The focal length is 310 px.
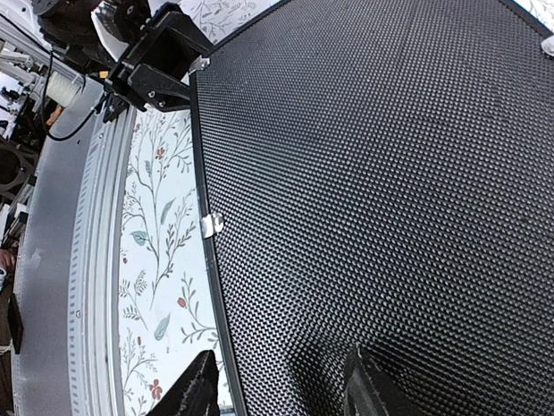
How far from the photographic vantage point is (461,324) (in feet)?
0.261

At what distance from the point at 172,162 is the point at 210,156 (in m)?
0.144

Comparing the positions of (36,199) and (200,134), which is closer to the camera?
(200,134)

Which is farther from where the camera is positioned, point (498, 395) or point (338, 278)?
point (338, 278)

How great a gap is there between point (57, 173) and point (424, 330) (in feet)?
2.268

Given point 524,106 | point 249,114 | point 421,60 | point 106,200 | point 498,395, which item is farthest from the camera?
point 106,200

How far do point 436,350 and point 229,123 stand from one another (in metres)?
0.153

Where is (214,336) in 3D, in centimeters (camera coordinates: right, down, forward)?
(-4.6, 9.4, 20.5)

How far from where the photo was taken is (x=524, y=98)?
0.088 metres

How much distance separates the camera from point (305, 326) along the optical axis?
10.7 cm

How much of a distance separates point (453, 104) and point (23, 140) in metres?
3.614

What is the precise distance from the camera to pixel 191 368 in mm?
78

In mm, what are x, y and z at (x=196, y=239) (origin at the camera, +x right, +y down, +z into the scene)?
(-66, 26, 243)

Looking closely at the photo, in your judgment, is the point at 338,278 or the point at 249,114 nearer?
the point at 338,278

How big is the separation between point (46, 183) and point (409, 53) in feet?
2.443

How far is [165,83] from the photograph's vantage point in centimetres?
22.8

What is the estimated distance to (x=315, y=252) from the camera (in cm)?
11.6

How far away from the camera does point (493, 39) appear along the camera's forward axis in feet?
0.337

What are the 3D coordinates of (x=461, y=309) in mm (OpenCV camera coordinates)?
(59, 32, 81)

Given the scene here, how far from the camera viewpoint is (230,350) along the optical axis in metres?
0.119

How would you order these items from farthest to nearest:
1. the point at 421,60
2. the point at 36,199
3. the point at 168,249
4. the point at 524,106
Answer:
1. the point at 36,199
2. the point at 168,249
3. the point at 421,60
4. the point at 524,106

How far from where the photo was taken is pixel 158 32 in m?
0.223

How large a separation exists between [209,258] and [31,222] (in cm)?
69.8
